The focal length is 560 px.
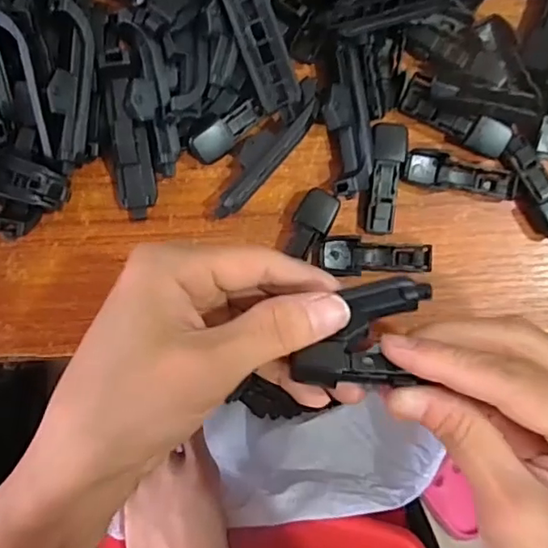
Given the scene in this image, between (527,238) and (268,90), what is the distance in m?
0.141

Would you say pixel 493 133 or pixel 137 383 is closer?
pixel 137 383

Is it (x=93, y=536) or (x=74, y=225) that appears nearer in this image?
(x=93, y=536)

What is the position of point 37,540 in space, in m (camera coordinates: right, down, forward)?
(-0.083, 0.092, 0.197)

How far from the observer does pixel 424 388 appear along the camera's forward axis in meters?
0.199

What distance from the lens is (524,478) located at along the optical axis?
18.4 centimetres

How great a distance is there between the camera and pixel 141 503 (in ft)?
1.470

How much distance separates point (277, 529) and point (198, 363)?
347mm

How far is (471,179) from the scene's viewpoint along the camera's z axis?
0.265m

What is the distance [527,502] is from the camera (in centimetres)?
18.1

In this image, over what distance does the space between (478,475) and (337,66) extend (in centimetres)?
17.8

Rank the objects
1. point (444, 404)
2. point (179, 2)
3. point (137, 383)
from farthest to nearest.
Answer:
point (179, 2), point (444, 404), point (137, 383)

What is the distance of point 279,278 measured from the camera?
0.671ft

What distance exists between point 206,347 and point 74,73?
14.8 cm

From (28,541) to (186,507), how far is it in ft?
0.867

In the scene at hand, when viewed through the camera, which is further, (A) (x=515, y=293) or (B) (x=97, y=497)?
(A) (x=515, y=293)

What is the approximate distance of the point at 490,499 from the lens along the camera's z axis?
18.6 cm

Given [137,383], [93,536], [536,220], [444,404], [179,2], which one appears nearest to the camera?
[137,383]

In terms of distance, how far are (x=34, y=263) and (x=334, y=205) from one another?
146 mm

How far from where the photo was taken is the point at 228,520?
0.466 meters

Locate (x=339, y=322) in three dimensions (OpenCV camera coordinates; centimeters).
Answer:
(2.2, 1.6, 19.6)

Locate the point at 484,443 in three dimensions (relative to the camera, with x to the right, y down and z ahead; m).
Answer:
(0.069, 0.055, 0.190)

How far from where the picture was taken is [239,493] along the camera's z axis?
479 mm
